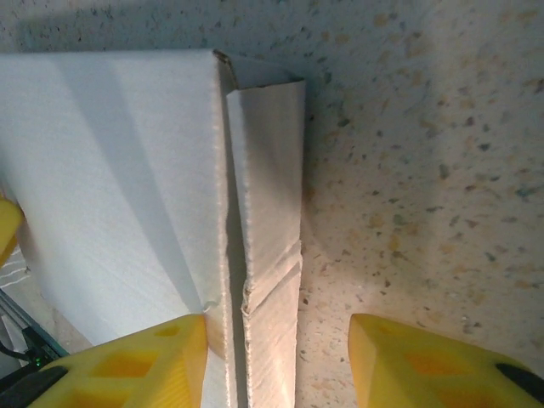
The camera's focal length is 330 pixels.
Question: Work out how far the gripper fingertips are from the box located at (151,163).
Answer: 5.8 cm

